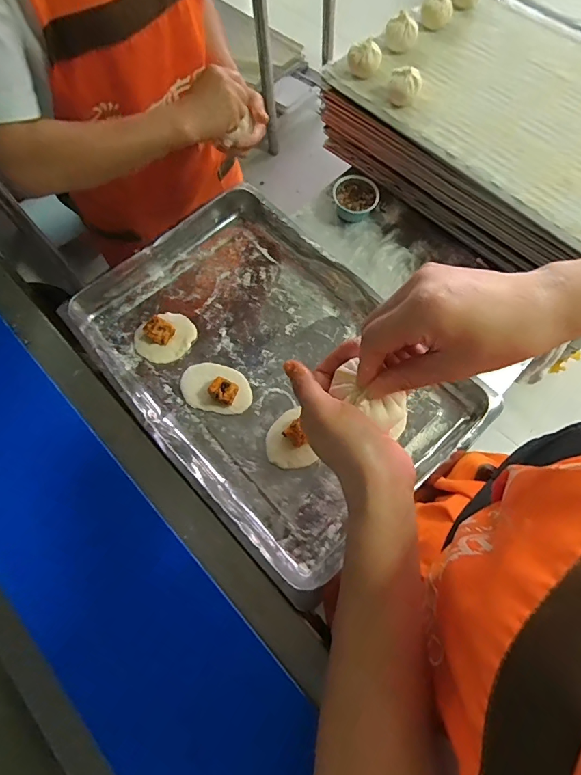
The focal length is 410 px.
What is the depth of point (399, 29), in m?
0.691
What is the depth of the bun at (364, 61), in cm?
69.8
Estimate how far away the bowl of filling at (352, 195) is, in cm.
75.3
